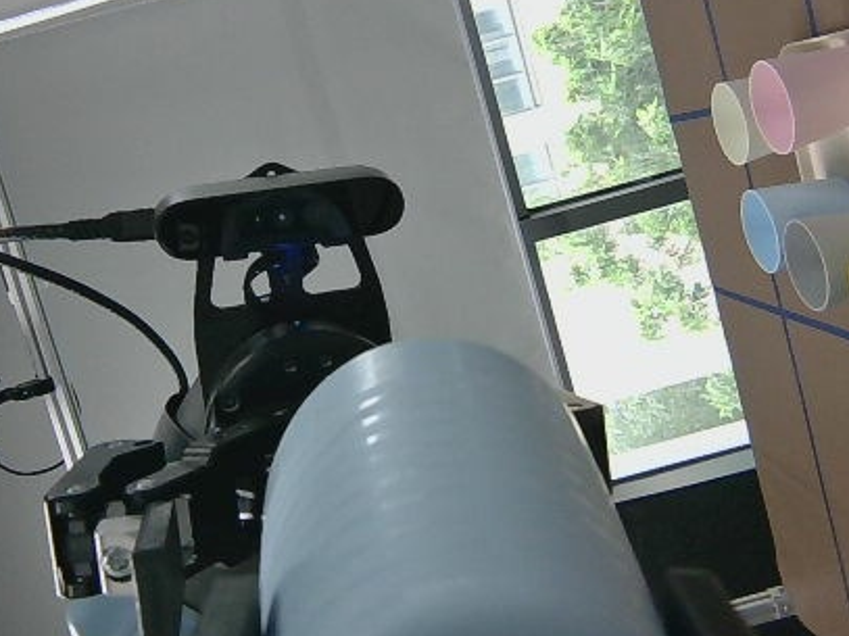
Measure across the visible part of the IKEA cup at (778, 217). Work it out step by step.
Physical size ≈ 9.7 cm
Edge pixels: (747, 241), (834, 177)
Size in pixels = sqrt((834 - 747)^2 + (241 - 177)^2) = 108 px
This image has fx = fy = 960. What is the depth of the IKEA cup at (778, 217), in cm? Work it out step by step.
Distance from the camera = focal length * physical size / size in pixels = 960 * 9.7 / 108 = 86.2 cm
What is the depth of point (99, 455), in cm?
28.8
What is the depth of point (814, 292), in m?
0.814
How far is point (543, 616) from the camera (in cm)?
11.1
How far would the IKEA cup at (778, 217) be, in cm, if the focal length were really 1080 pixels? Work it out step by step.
Distance from the camera = focal length * physical size / size in pixels = 1080 * 9.7 / 108 = 97.0 cm
